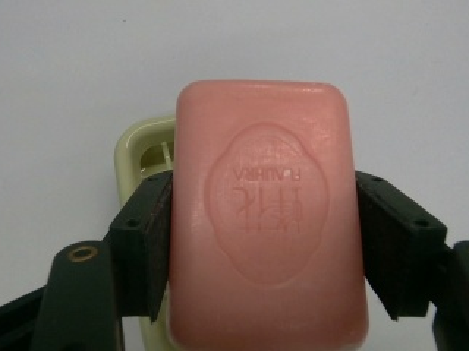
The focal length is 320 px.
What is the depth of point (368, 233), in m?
0.08
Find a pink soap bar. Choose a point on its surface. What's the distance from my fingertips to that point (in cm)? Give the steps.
Where the fingertips would meet: at (254, 196), depth ≈ 11.4 cm
Pink soap bar: at (267, 284), depth ≈ 7.0 cm
Ahead = object depth − fingertip depth = 7.0 − 11.4 = -4.4 cm
Right of the fingertips ≈ -0.1 cm
Down from the fingertips ≈ 1.6 cm
Straight-line distance = √(ahead² + right² + down²) = √((-4.4)² + (-0.1)² + 1.6²) = 4.7 cm
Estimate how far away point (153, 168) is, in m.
0.18
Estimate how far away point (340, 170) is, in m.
0.08
